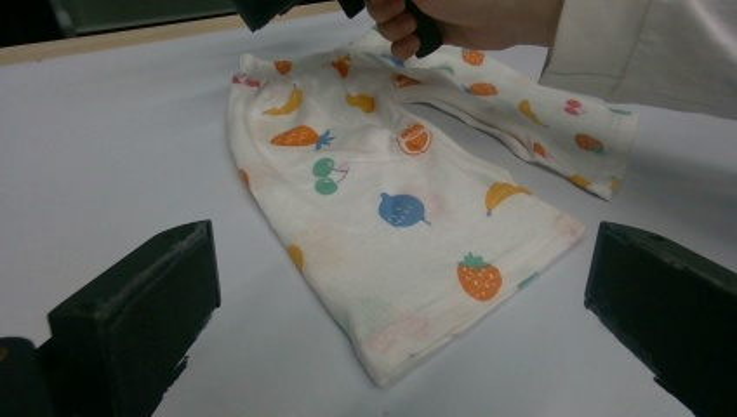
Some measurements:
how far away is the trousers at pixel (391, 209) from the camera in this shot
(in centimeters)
22.5
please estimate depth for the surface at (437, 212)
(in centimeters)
22.7
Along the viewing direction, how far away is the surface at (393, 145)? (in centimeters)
26.7
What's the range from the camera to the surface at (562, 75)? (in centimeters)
25.0
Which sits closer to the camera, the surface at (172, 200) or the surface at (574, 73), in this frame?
surface at (172, 200)
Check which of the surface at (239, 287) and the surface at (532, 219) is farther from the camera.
surface at (532, 219)
